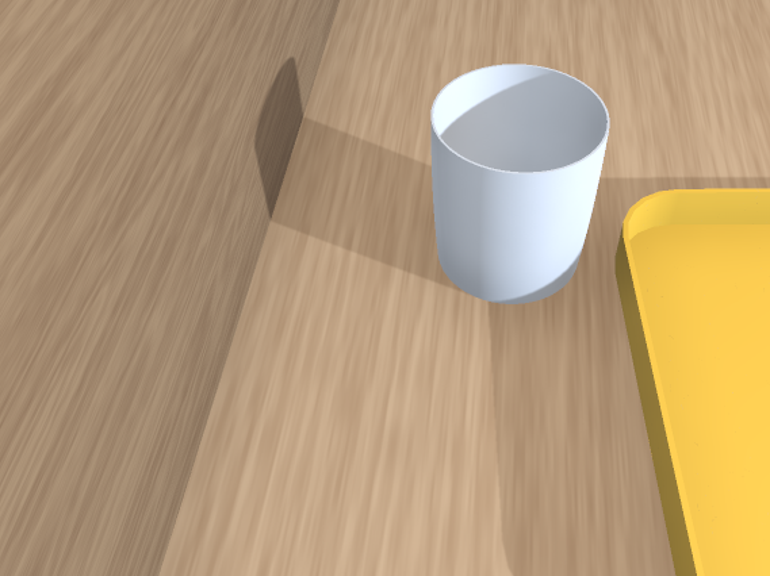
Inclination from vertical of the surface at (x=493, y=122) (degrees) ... 1°
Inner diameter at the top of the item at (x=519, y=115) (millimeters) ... 84 millimeters
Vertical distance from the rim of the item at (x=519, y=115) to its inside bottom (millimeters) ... 88 millimeters
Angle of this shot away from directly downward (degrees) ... 41°
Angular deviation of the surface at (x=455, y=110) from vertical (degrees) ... 0°
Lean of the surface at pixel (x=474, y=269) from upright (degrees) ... 3°
